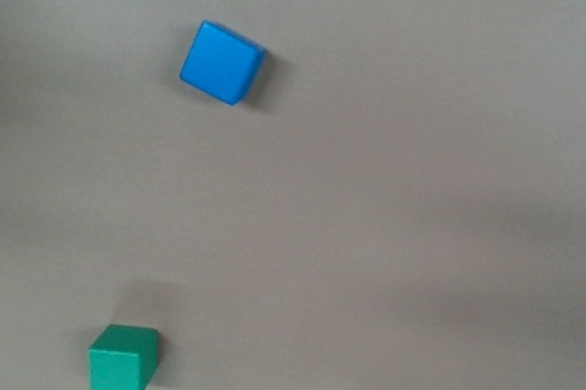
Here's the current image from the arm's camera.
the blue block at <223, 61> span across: 54 millimeters
